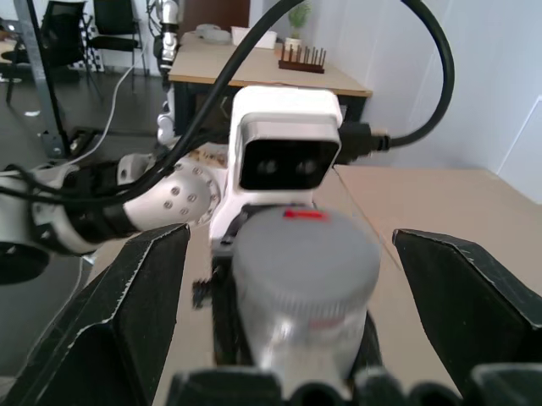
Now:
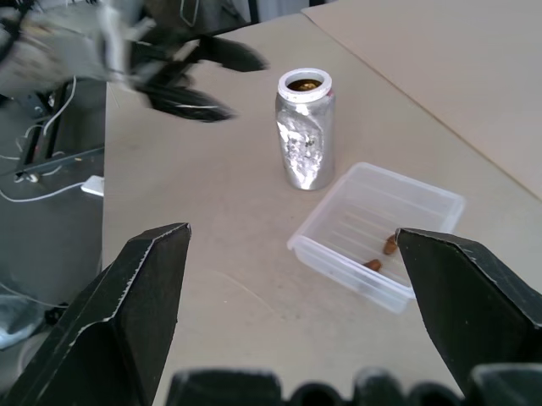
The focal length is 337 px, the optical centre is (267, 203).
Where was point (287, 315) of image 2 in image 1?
out of view
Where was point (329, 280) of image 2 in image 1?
out of view
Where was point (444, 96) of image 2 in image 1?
hidden
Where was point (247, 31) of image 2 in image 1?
hidden
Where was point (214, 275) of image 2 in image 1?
out of view
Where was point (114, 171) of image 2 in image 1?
hidden
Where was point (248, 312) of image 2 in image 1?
out of view
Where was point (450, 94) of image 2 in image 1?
hidden
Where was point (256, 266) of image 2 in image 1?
out of view
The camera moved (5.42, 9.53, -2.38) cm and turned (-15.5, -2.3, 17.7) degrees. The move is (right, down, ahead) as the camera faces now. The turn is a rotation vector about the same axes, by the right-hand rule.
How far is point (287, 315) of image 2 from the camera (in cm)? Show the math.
Match in image 1: out of view, so can't triangulate
Depth by eye ≈ 25.9 cm
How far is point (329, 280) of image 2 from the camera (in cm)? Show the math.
Match in image 1: out of view, so can't triangulate
Depth by eye ≈ 27.4 cm
